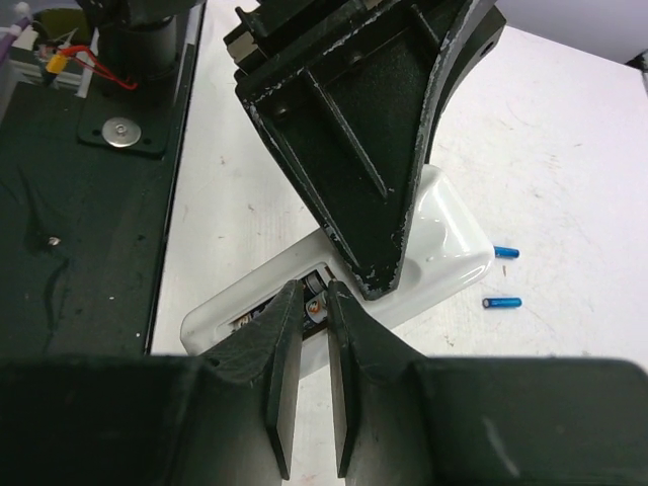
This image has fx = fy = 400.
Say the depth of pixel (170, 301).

I'd say 315 millimetres.

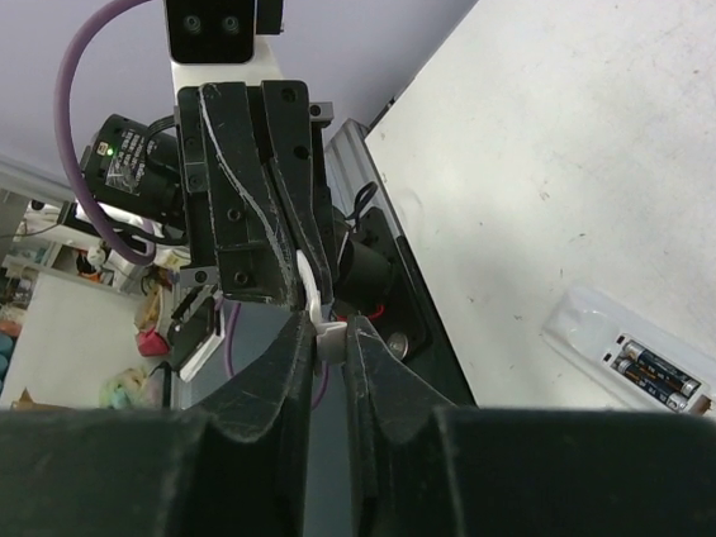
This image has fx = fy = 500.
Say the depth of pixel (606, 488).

I'd say 31 millimetres.

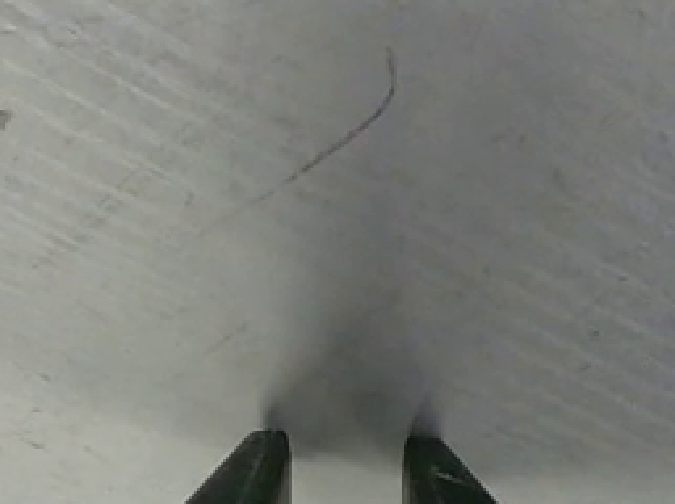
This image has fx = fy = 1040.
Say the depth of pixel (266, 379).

I'd say 139 millimetres.

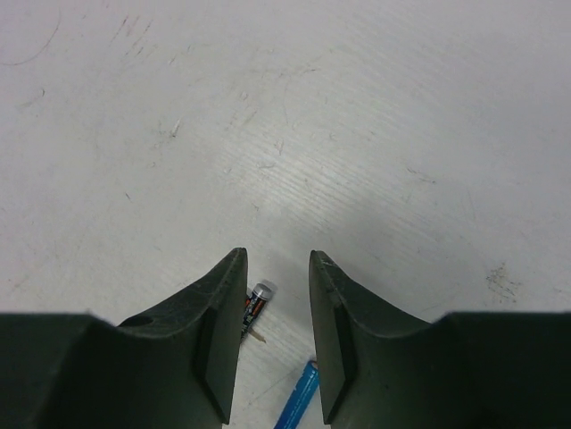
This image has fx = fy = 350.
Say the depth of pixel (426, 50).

I'd say 183 millimetres.

